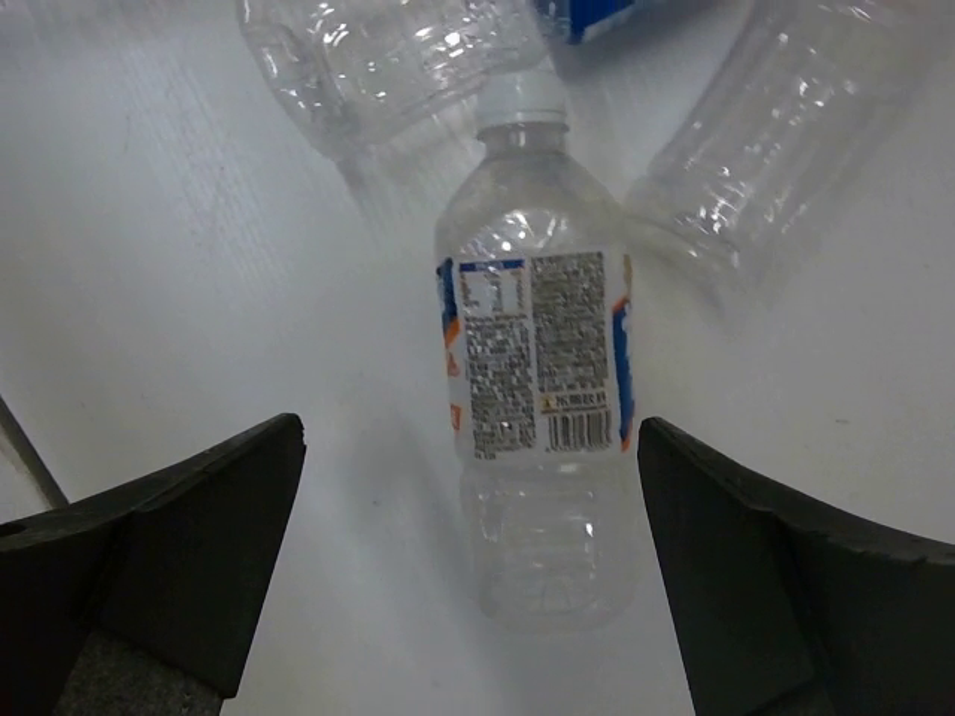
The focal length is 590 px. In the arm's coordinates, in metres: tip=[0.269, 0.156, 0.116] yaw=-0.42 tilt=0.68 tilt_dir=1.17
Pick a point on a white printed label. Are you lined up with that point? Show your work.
White printed label: pixel (534, 324)
Going straight down, the gripper lands at: (476, 386)
Offset right in the picture ≈ 0.019 m
Offset up in the picture ≈ 0.021 m
Picture right, in the arm's axes = (cos(yaw), sin(yaw)) = (cos(-0.42), sin(-0.42)) = (0.913, -0.408)
Picture up, in the arm's axes = (-sin(yaw), cos(yaw)) = (0.408, 0.913)
Move = offset right × picture right + offset up × picture up = 0.019 × (0.913, -0.408) + 0.021 × (0.408, 0.913) = (0.026, 0.011) m
Goal = tip + move = (0.269, 0.156) + (0.026, 0.011) = (0.295, 0.167) m
Distance to move = √(0.026² + 0.011²) = 0.028 m
Lined up (within 0.02 m)? 0.028 ≥ 0.02, so no
